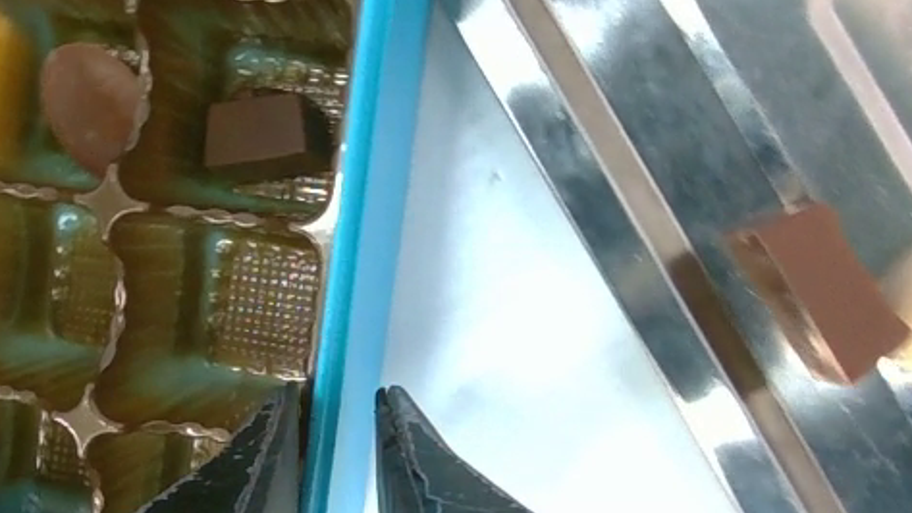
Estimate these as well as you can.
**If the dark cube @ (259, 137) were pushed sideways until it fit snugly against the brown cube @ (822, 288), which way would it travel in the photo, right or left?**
right

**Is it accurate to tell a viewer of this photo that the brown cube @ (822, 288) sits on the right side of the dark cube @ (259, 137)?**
yes

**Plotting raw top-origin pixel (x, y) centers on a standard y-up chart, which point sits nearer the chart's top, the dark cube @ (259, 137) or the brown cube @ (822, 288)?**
the brown cube

